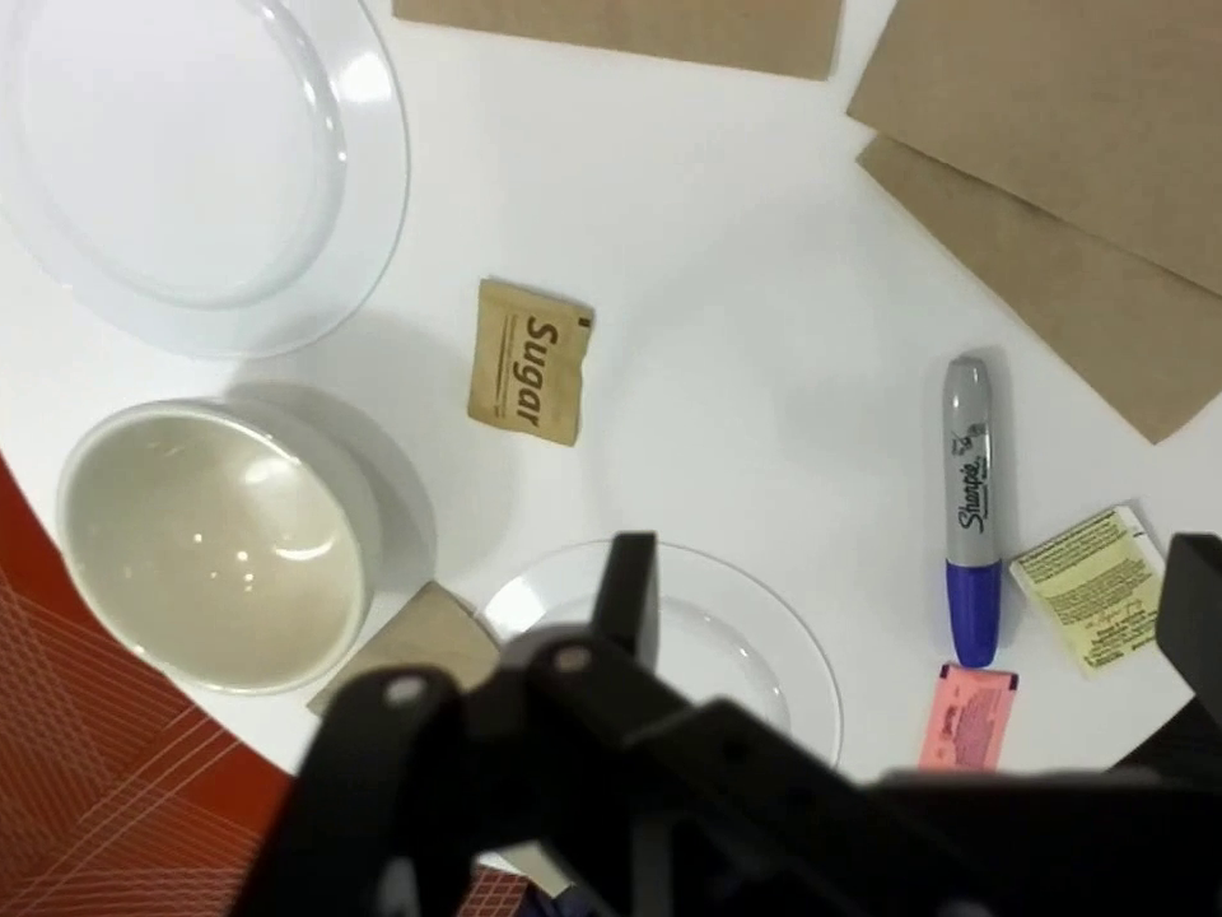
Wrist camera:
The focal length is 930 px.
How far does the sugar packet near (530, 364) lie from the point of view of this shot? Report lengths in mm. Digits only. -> 389
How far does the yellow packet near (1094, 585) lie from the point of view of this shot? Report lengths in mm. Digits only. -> 401
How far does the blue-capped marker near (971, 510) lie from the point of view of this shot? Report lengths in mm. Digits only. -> 384
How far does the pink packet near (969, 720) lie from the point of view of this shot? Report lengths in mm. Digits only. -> 435
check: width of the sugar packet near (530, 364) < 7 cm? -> yes
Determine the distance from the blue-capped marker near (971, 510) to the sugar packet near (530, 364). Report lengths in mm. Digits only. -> 193
